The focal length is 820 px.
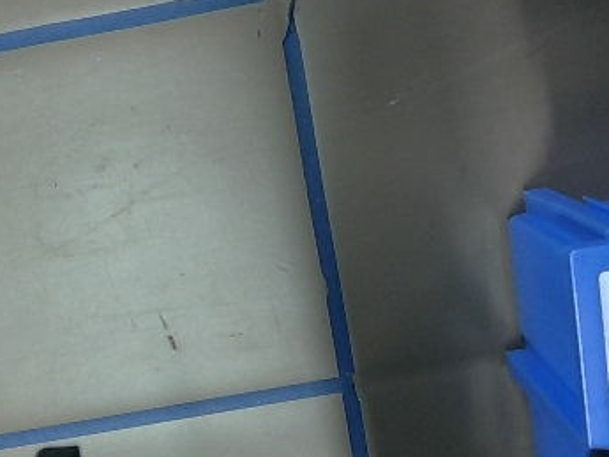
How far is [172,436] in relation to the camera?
0.484 metres

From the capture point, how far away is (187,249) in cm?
46.2

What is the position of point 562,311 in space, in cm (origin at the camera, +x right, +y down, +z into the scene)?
(11.9, 3.8, 38.8)

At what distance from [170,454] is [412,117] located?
24.3 centimetres

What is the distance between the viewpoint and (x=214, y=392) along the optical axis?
1.575ft

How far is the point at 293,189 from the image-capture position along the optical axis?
0.458 metres

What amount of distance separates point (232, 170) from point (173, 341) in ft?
0.348

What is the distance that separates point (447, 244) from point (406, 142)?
0.063 m

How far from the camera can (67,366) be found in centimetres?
47.3

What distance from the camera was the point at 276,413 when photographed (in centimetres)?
48.4

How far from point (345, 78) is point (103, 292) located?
18.3cm

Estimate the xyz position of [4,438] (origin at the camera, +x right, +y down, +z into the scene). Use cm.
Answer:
(-17.9, 12.6, 48.1)

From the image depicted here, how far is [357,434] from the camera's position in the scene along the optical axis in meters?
0.489

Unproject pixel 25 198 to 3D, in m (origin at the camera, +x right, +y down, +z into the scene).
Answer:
(-0.158, -0.017, 0.453)

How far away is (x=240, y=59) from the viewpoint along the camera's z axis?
44.2 centimetres

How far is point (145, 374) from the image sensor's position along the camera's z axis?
0.476 metres

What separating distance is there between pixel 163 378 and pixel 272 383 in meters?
0.064

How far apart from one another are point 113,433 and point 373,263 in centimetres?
18.4
